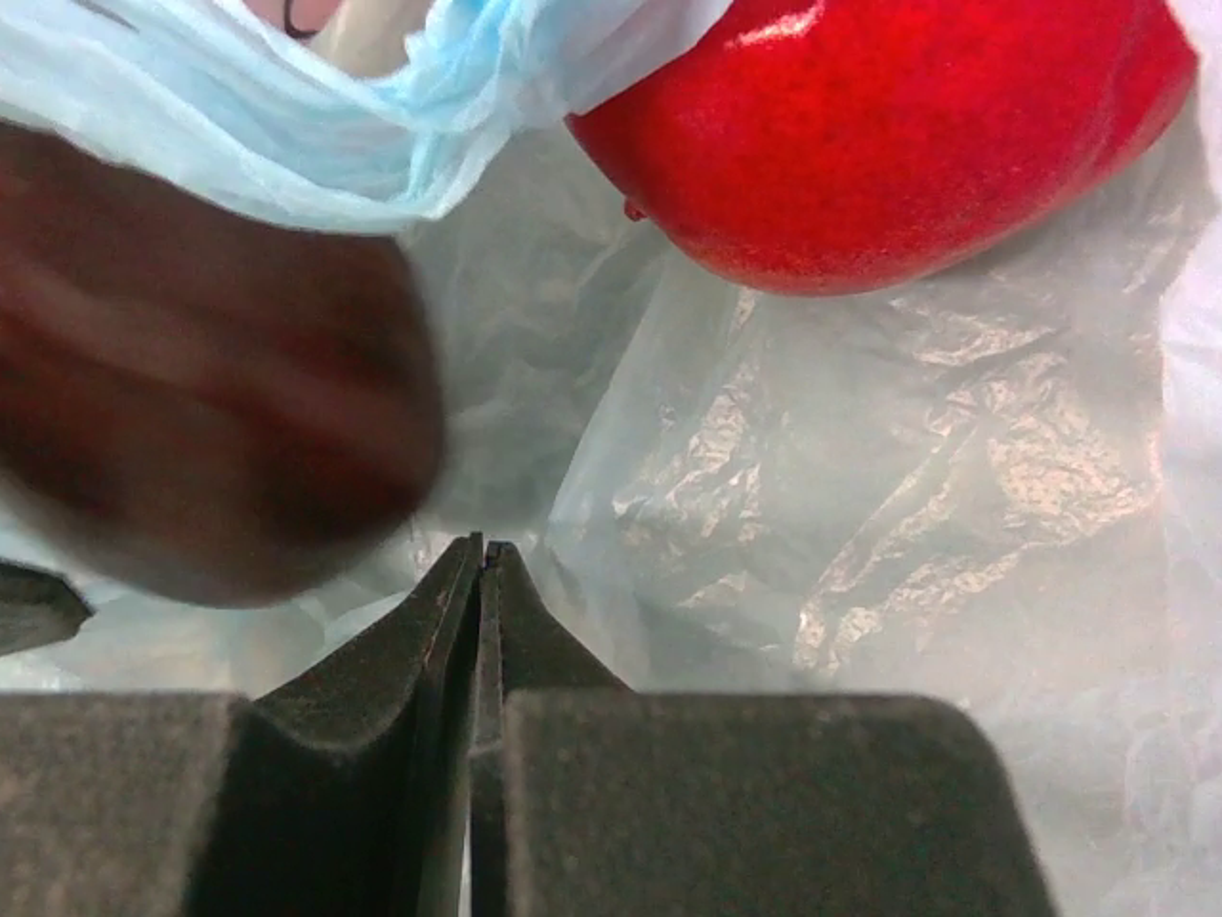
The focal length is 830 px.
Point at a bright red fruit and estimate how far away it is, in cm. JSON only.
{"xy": [865, 132], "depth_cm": 9.0}
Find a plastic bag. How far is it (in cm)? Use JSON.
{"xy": [163, 81], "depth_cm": 9.6}
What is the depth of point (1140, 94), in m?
0.094
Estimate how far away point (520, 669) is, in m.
0.086
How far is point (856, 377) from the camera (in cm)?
13.4
